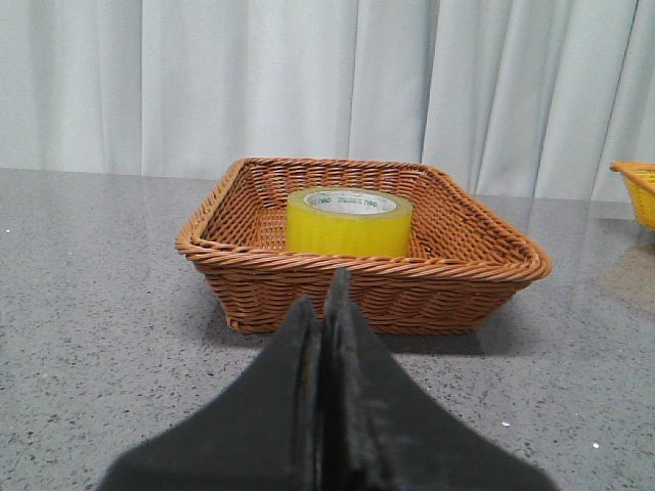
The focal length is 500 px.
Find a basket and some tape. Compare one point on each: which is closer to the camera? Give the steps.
Basket: pixel (481, 270), depth ≈ 30.0 cm
Tape: pixel (333, 219), depth ≈ 39.3 cm
Comparison: 30.0 < 39.3
Answer: basket
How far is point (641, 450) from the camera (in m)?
0.253
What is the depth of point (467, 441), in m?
0.066
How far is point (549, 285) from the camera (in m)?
0.454
